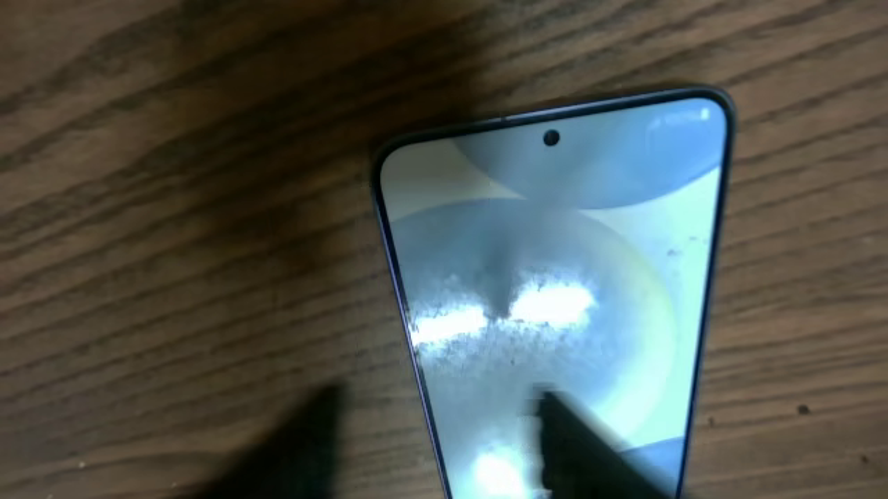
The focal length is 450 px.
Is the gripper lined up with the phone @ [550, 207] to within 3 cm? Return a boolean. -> false
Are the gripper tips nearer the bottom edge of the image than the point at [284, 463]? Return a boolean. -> false
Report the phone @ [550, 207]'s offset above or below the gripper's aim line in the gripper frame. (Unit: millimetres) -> 37 mm up
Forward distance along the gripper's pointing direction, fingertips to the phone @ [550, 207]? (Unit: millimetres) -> 22 mm
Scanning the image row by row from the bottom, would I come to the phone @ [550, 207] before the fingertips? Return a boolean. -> false
